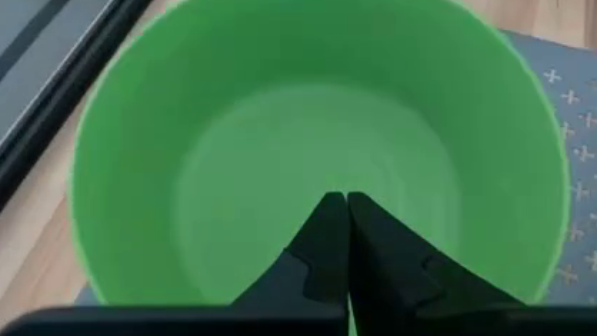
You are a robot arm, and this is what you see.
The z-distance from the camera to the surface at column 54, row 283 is 0.310 m.
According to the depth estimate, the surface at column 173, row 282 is 0.134 m from the camera.
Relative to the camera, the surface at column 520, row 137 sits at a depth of 0.123 m.
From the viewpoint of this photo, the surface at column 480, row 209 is 0.138 m away.
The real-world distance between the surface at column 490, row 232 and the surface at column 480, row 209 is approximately 0.009 m.
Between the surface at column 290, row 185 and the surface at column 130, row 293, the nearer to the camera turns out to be the surface at column 130, row 293.
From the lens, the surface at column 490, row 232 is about 0.130 m away.
